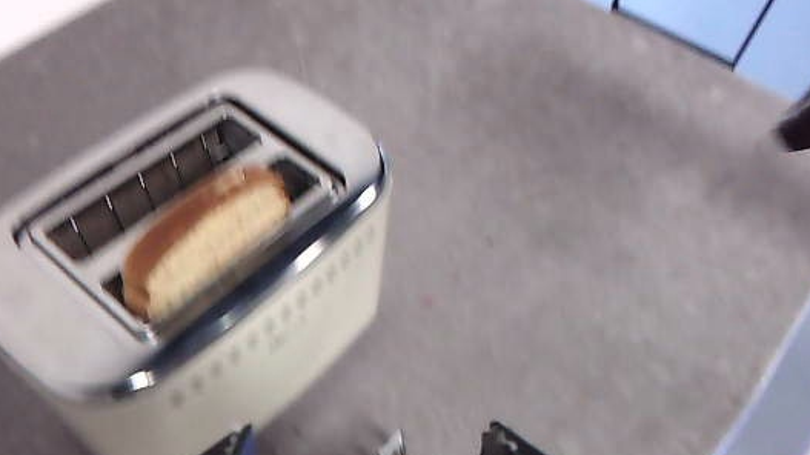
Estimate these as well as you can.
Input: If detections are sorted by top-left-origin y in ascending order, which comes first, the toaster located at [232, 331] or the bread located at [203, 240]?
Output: the bread
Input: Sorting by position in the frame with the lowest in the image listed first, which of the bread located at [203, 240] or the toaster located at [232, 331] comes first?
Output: the toaster
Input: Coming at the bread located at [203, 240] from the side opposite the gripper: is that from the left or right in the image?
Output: left
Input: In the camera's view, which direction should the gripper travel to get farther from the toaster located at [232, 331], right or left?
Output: right
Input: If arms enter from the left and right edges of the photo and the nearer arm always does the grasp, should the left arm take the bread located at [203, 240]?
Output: yes
